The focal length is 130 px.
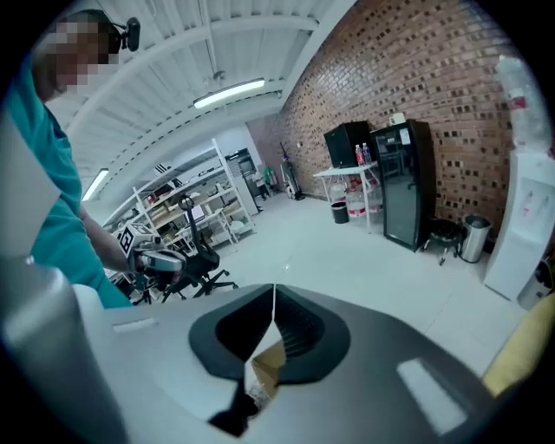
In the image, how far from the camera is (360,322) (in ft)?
0.163

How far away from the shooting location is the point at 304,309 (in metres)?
0.069
